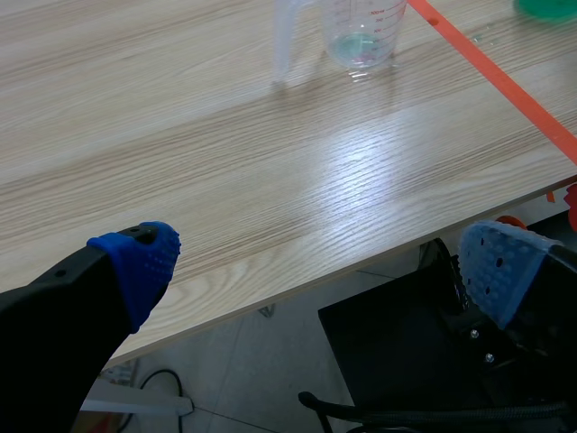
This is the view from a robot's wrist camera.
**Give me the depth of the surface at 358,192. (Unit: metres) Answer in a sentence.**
Measured from the camera, the surface at 358,192 is 0.289 m away.

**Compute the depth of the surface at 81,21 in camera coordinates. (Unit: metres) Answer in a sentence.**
The image puts the surface at 81,21 at a depth of 0.456 m.

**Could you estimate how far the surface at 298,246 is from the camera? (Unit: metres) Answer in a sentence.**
Relative to the camera, the surface at 298,246 sits at a depth of 0.271 m.

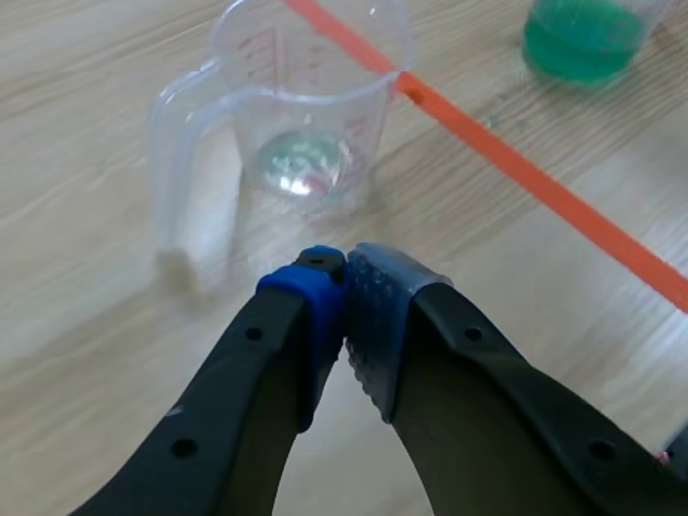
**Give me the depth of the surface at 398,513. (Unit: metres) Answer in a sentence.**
Measured from the camera, the surface at 398,513 is 0.231 m away.

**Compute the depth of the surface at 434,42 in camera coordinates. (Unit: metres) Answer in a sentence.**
The image puts the surface at 434,42 at a depth of 0.415 m.

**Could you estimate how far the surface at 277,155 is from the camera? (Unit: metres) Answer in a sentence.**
Relative to the camera, the surface at 277,155 sits at a depth of 0.289 m.

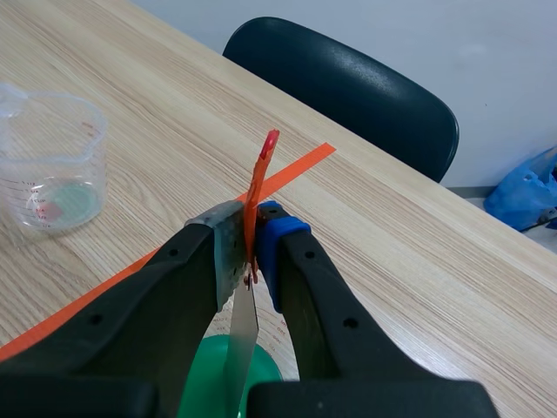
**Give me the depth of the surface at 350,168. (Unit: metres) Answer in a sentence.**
Measured from the camera, the surface at 350,168 is 0.456 m away.

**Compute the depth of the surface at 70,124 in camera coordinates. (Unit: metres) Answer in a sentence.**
The image puts the surface at 70,124 at a depth of 0.296 m.

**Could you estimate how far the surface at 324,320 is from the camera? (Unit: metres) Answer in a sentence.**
Relative to the camera, the surface at 324,320 sits at a depth of 0.066 m.

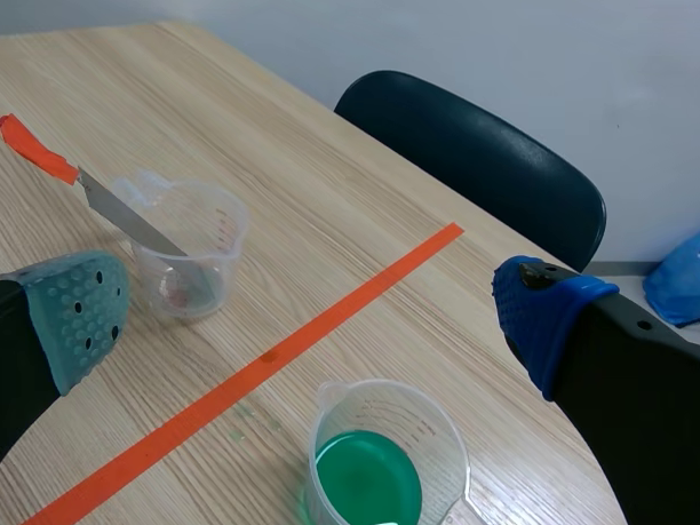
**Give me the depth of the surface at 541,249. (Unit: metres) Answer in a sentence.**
Measured from the camera, the surface at 541,249 is 0.568 m away.

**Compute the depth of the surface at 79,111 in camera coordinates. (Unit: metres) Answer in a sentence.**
The image puts the surface at 79,111 at a depth of 0.563 m.

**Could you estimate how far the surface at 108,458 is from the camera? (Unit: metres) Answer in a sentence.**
Relative to the camera, the surface at 108,458 sits at a depth of 0.297 m.

